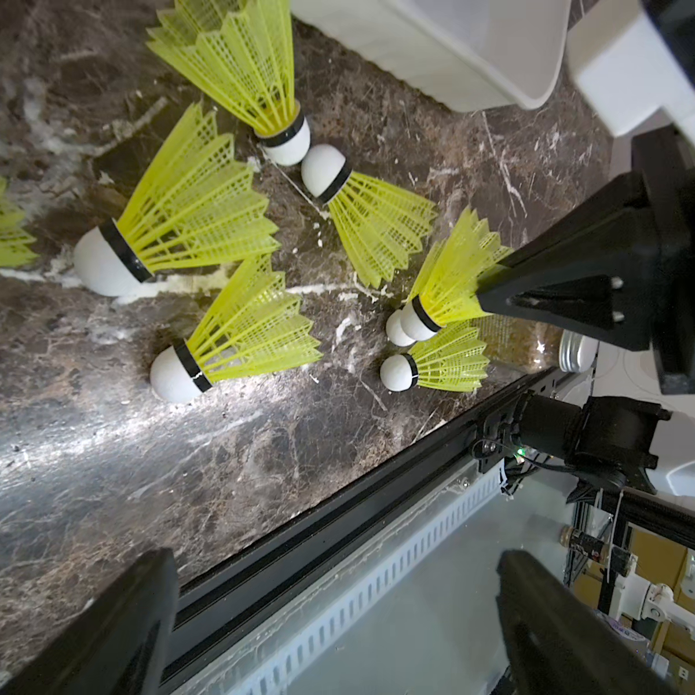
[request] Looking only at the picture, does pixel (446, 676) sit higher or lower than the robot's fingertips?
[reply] lower
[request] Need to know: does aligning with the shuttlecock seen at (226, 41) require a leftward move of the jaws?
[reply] yes
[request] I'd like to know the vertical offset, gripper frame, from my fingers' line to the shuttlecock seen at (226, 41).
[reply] 118 mm up
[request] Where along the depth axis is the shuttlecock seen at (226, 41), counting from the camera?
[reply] 147 mm
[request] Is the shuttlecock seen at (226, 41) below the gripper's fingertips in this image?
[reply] no
